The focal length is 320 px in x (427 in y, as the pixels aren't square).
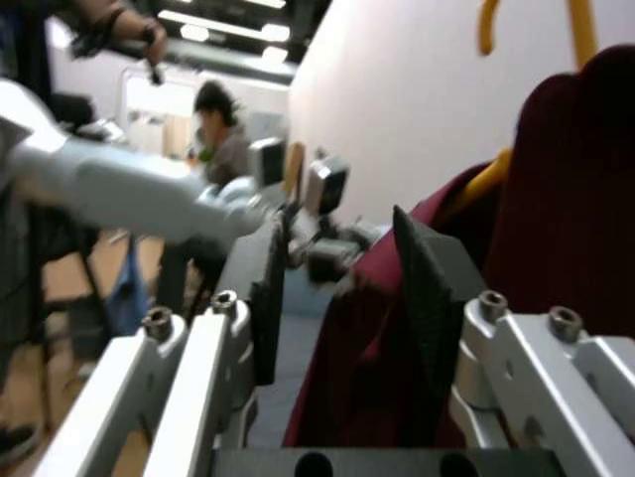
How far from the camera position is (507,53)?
0.88m

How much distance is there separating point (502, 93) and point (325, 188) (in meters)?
0.80

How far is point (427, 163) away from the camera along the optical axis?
1.27 m

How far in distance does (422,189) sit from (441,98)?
262 millimetres

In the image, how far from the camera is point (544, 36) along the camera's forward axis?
0.77m

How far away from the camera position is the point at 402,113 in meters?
1.48

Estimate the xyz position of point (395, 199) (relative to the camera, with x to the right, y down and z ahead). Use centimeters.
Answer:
(38.0, -14.6, 151.5)

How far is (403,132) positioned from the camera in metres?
1.48

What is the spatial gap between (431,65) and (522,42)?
455mm

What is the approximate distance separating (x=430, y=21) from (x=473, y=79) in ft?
1.27

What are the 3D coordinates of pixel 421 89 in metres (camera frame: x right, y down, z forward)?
(0.442, -0.468, 1.331)

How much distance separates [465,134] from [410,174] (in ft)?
1.20

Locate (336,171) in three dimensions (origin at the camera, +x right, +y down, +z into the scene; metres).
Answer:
(0.024, -0.055, 0.344)

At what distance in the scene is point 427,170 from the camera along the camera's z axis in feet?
4.15

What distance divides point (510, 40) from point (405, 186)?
620 millimetres

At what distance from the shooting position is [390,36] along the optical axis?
5.379ft

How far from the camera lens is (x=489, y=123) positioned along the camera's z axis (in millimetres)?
937

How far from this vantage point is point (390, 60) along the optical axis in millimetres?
1641
